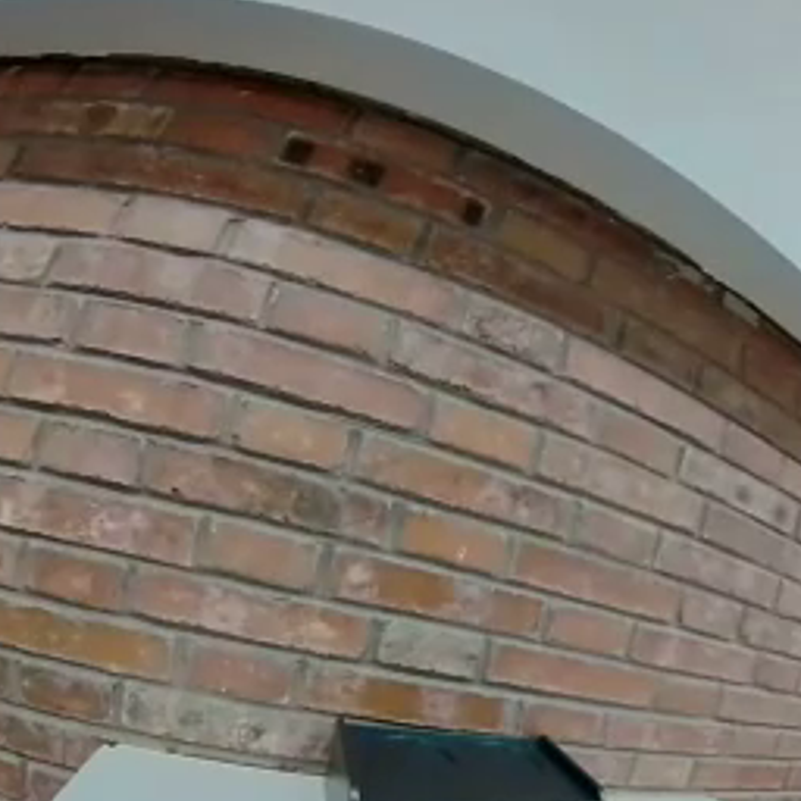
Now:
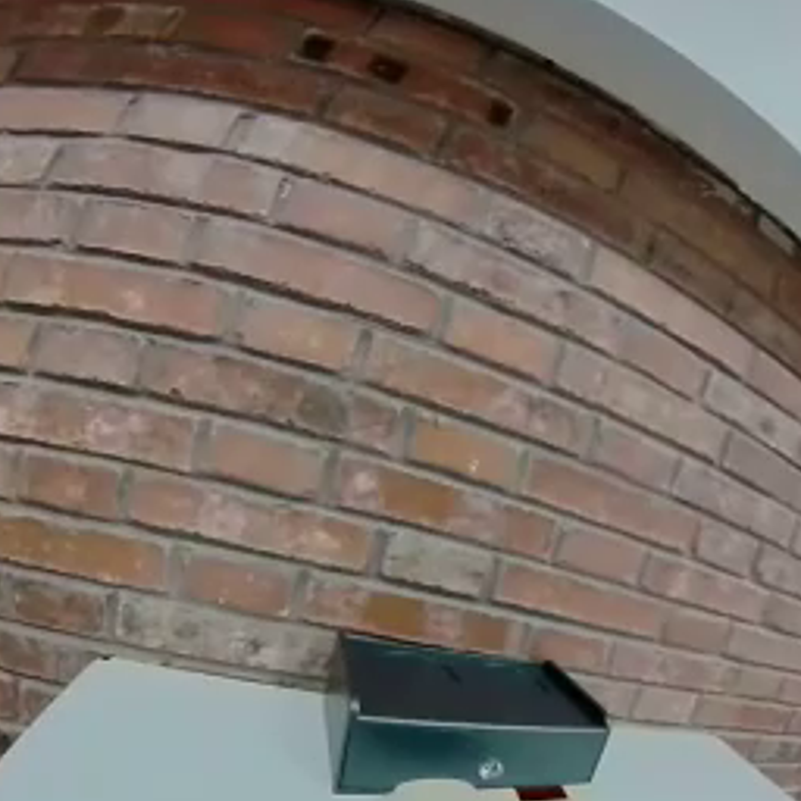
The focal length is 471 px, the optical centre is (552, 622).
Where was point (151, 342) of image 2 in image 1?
[151, 442]
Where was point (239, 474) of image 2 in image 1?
[239, 568]
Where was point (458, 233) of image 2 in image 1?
[438, 332]
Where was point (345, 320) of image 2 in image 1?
[335, 421]
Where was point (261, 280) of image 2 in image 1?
[254, 383]
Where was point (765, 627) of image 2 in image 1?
[755, 687]
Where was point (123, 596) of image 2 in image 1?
[128, 685]
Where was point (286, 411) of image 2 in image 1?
[282, 508]
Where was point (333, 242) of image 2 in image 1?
[321, 346]
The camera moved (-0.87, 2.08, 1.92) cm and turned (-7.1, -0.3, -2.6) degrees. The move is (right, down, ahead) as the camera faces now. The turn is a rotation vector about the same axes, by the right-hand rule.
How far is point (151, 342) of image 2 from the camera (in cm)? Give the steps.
Same point in image 1: (151, 442)
Lens distortion: too large to triangulate
Depth ≈ 30.0 cm
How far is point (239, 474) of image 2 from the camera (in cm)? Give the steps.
Same point in image 1: (239, 568)
Lens distortion: too large to triangulate
Depth ≈ 36.9 cm
